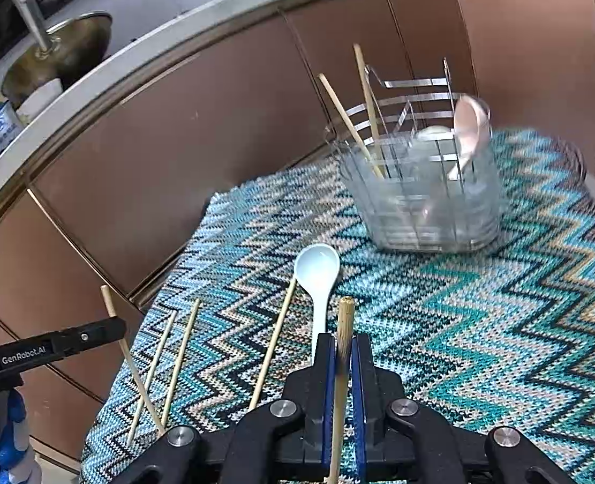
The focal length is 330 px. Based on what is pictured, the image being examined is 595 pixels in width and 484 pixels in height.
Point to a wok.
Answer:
(62, 49)

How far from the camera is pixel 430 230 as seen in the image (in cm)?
28.6

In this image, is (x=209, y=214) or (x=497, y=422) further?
(x=209, y=214)

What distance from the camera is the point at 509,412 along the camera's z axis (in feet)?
0.56

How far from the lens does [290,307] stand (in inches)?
13.36

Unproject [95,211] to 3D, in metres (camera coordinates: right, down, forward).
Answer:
(-0.368, -0.058, 0.514)

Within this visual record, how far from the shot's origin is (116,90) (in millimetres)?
457

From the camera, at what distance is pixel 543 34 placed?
0.57 m

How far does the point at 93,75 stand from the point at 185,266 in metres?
0.36

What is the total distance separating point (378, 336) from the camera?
0.884 ft

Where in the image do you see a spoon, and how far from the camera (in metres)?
[469,129], 0.220 metres

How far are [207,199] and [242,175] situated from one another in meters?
0.09

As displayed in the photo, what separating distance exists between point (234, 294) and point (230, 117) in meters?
0.36

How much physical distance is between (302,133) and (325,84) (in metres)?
0.39

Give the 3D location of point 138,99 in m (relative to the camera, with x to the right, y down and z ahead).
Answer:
(-0.280, -0.243, 0.485)

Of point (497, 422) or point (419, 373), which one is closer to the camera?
point (497, 422)

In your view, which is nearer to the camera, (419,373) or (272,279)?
(419,373)

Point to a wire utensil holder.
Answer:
[423,183]

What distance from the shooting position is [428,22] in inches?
28.20

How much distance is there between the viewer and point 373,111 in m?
0.29
